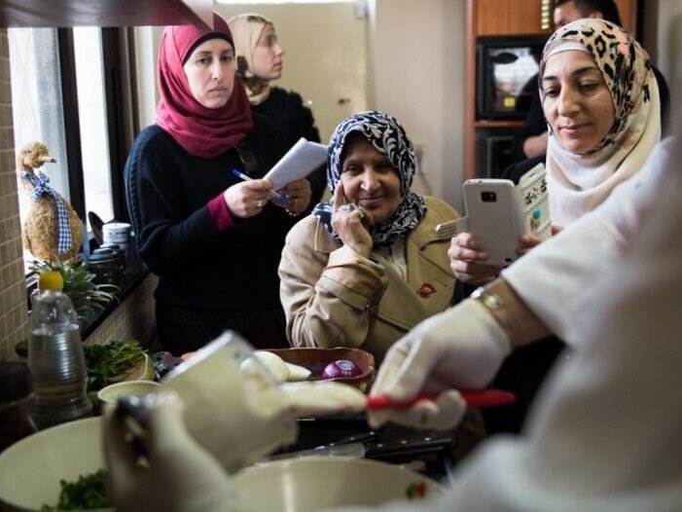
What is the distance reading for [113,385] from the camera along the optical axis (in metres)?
1.28

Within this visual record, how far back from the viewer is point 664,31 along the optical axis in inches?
137

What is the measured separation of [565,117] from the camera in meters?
1.78

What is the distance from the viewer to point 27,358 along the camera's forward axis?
1.30 m

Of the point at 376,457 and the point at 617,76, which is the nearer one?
the point at 376,457

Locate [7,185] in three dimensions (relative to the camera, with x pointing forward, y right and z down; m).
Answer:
(1.42, -0.62, -0.13)

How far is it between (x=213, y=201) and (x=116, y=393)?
1.14 metres

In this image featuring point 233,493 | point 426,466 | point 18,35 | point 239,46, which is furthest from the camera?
point 239,46

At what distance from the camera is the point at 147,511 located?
2.29ft

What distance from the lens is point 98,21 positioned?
1488mm

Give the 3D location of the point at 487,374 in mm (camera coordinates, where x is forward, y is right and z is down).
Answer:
(934, 178, 143)

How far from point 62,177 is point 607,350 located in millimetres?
2540

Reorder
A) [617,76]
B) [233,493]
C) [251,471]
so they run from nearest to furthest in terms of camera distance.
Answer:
1. [233,493]
2. [251,471]
3. [617,76]

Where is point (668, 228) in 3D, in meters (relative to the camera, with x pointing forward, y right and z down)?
(0.46, 0.20, -0.02)

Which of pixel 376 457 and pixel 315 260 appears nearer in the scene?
pixel 376 457

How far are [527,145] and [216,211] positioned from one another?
4.72ft

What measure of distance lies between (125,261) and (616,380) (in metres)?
2.46

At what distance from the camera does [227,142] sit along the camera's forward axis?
100 inches

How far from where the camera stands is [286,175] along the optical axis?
2328mm

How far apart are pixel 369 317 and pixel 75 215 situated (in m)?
0.95

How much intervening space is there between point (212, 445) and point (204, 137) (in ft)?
6.14

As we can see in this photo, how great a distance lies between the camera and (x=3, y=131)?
55.4 inches
